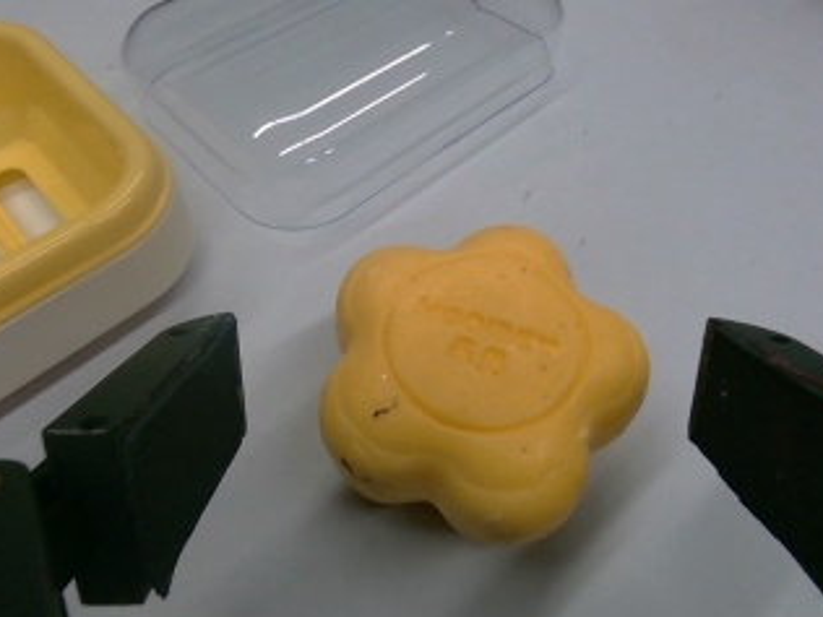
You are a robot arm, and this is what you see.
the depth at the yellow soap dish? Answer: Somewhere near 4.3in.
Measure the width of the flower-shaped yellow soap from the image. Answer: Something like 2.3in.
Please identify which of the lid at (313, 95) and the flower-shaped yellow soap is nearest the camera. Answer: Looks like the flower-shaped yellow soap.
